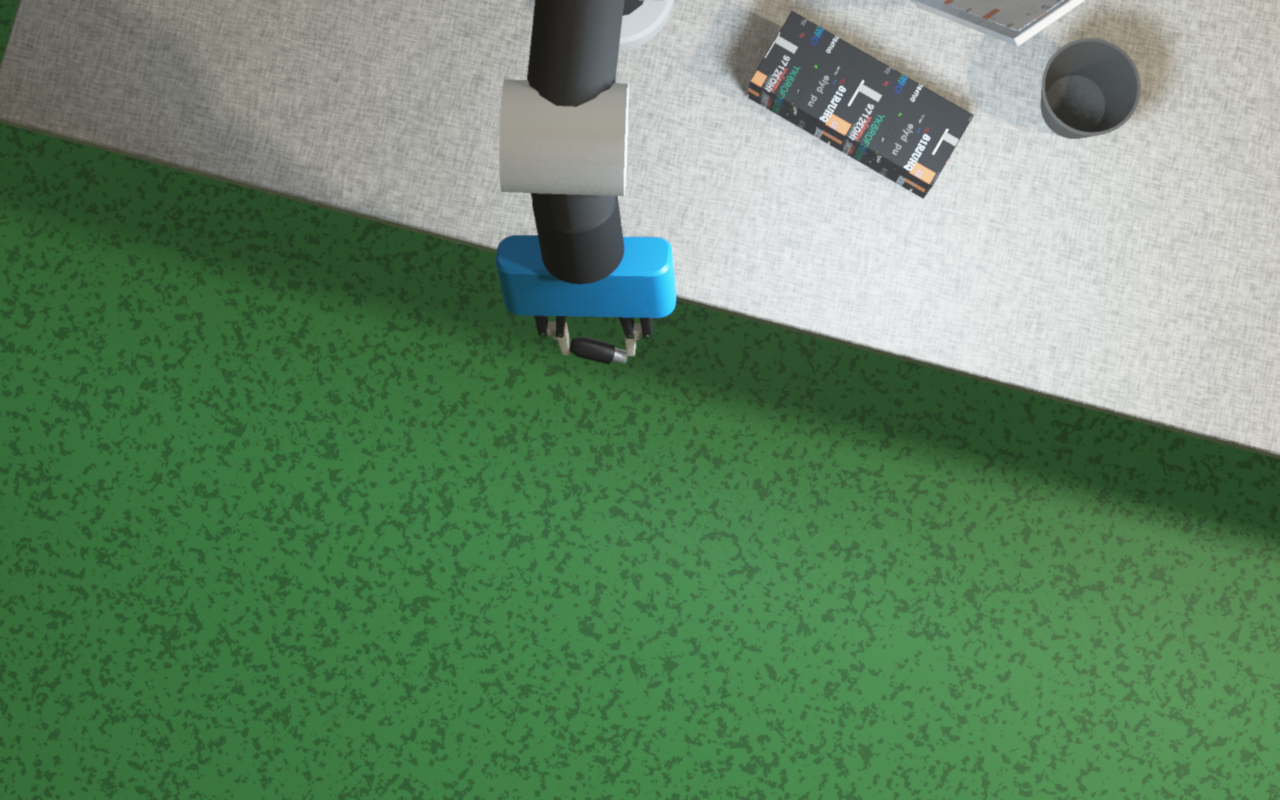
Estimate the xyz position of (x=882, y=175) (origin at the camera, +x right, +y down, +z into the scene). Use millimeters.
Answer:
(224, -207, 1981)

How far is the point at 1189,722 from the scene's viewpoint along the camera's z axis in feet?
9.25

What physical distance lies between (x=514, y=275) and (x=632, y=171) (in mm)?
284

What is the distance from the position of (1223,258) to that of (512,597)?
3.864 ft

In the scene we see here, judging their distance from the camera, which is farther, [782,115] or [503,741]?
[503,741]

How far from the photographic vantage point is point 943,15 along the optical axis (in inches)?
75.93

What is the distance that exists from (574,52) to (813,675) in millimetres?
1420

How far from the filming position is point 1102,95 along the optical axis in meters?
1.99

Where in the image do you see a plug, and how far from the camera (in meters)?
(597,350), 1.845 meters

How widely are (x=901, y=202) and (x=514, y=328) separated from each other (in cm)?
98.0

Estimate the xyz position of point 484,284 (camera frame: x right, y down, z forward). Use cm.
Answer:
(-20.8, -15.5, 287.1)

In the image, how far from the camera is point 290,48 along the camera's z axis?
199.3 cm

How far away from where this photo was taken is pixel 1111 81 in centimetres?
196.0

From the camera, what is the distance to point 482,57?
199.2 centimetres

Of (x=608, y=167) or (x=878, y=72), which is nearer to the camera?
(x=608, y=167)

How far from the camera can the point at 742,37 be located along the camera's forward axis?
1.99 m

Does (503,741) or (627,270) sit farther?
(503,741)

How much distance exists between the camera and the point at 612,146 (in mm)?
1581
